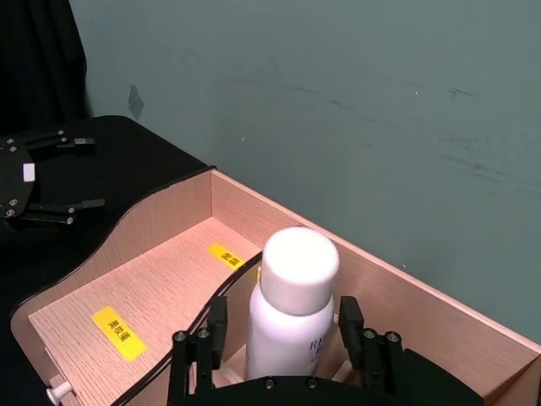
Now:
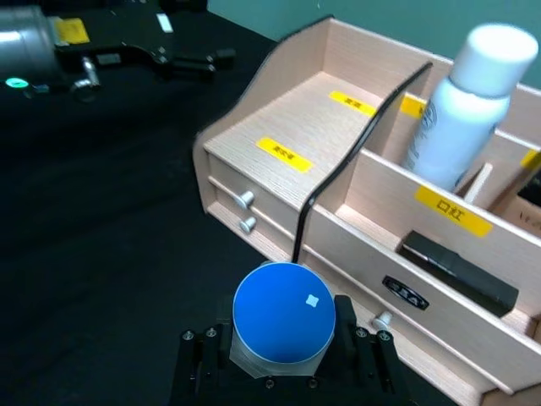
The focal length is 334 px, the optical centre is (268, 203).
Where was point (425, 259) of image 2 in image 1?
out of view
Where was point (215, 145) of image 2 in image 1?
[41, 318]
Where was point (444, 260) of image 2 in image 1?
out of view
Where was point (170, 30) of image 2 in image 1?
[32, 179]
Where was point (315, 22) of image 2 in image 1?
[192, 174]
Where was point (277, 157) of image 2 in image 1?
[108, 337]
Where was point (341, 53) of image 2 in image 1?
[225, 203]
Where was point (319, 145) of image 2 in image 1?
[168, 318]
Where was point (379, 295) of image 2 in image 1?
out of view
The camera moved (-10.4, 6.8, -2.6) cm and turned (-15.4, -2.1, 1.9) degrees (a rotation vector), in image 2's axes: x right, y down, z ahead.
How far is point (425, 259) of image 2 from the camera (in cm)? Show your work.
Same point in image 1: out of view, so can't triangulate
Depth ≈ 23.2 cm
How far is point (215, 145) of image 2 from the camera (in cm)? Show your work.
Same point in image 1: (41, 318)
Lens distortion: small
Corrected for the turn = (41, 318) rotated by (15.4, 2.1, -1.9) degrees = (72, 229)
Disparity in x = 72 - 215 = -143 px
Pixels from centre = 72 - 268 = -196 px
Depth = (focal length * move right - pixels from centre * move ahead) / disparity = (334 * (-10.4) - (-196) * (-2.6)) / (-143) = (-3473.6 - 509.6) / (-143) = -3983.2 / (-143) = 27.9 cm
